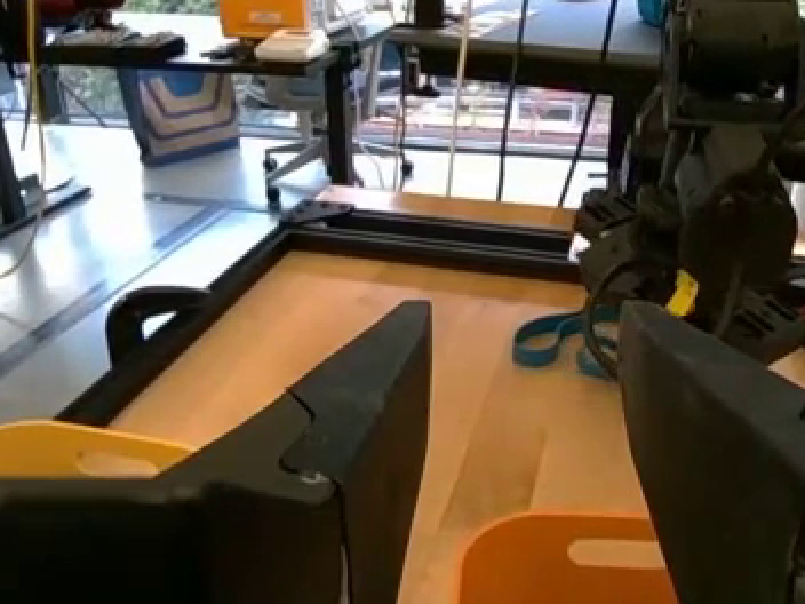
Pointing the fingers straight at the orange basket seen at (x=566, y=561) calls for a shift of 0.035 metres to the right and 0.211 metres down.
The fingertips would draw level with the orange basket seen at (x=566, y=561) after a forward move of 0.163 metres.
